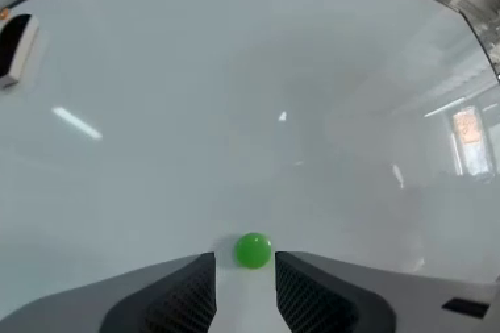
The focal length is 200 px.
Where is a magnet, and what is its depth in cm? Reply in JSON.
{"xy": [251, 250], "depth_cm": 15.9}
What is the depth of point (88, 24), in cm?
20.1
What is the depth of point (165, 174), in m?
0.173
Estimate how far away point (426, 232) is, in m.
0.186
